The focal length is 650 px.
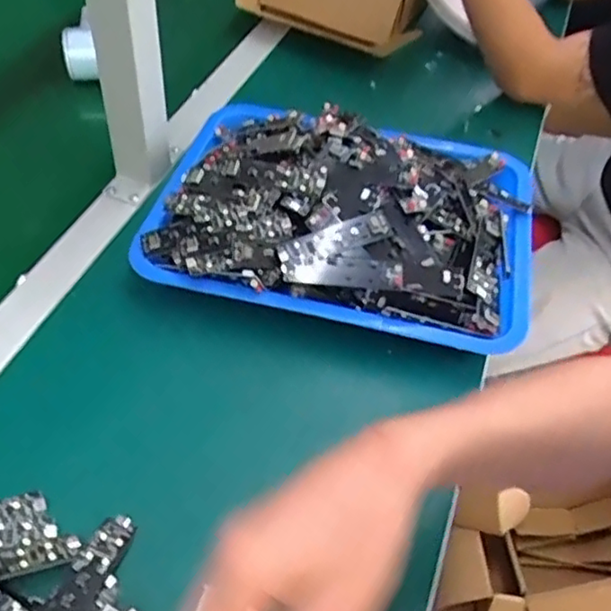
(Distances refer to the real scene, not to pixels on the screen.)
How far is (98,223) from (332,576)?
437 mm

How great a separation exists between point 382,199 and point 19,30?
2.247ft

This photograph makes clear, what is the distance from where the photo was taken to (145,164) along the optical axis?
2.037ft

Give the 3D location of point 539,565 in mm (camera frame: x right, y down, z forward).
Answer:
(334, 371, 922)

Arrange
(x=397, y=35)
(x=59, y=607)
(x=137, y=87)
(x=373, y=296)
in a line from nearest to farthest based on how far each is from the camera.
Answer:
(x=59, y=607) < (x=373, y=296) < (x=137, y=87) < (x=397, y=35)

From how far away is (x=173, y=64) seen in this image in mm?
1162

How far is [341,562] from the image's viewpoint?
0.282 meters

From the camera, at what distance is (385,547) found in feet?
0.948

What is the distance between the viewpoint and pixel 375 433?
320mm

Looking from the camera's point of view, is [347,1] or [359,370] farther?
[347,1]

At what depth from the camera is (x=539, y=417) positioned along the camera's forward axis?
1.250 feet

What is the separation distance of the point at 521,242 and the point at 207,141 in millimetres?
319

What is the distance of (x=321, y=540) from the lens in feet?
0.929

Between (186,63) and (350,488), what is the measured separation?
102.8cm

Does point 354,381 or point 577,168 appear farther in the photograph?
point 577,168

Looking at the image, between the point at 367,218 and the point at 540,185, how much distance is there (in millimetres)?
632

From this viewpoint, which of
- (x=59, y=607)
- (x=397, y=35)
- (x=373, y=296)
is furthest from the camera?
(x=397, y=35)

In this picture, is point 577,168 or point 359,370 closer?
point 359,370

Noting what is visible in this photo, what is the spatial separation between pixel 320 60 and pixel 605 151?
1.572ft

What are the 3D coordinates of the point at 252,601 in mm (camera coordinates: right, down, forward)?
(-22, 127, 277)

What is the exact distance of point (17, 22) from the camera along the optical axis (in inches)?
36.02

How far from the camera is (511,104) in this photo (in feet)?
2.591

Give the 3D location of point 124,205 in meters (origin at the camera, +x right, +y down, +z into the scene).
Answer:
(-0.175, -0.097, 0.625)
